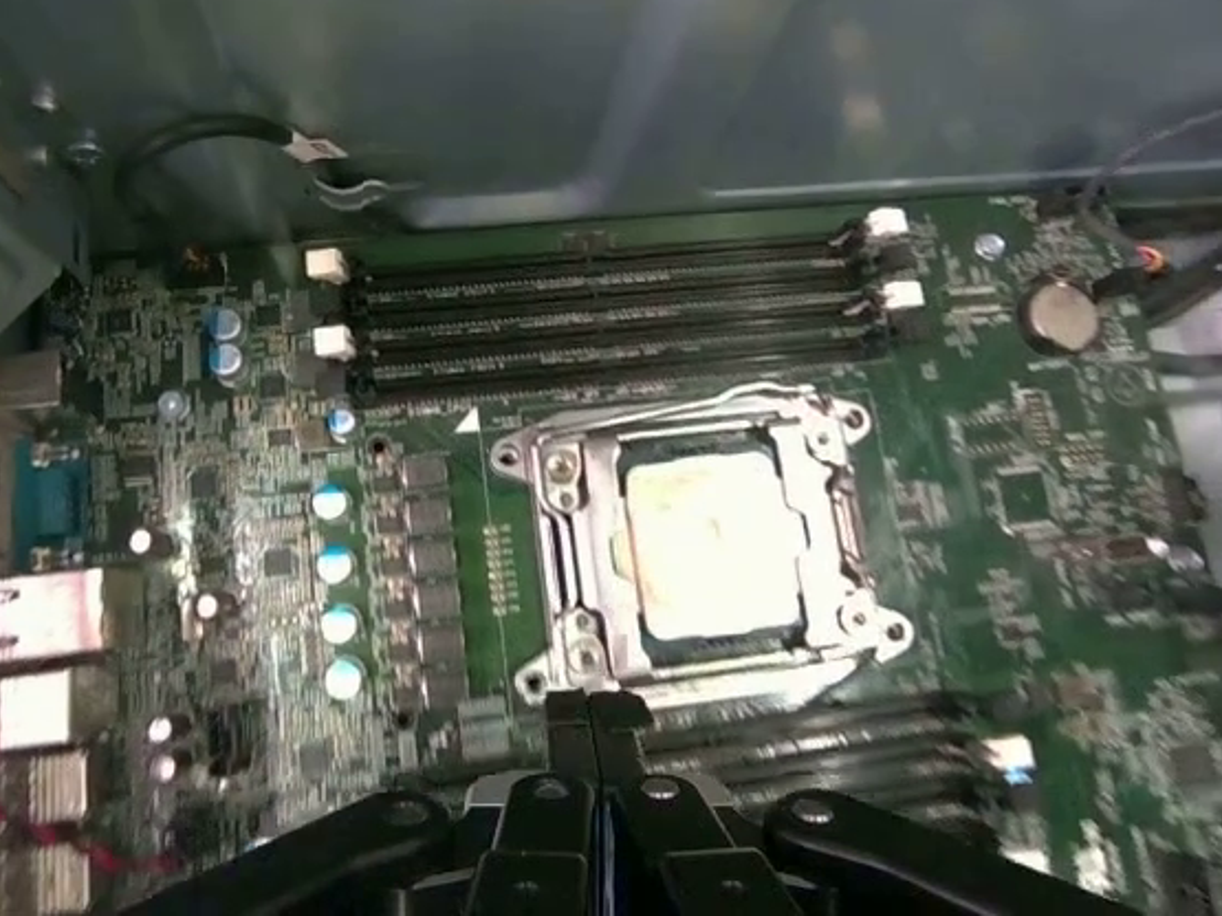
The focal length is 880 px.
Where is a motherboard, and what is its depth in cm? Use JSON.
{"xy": [826, 481], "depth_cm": 22.7}
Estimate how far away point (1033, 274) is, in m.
0.25
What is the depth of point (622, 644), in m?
0.21
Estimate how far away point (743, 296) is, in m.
0.24
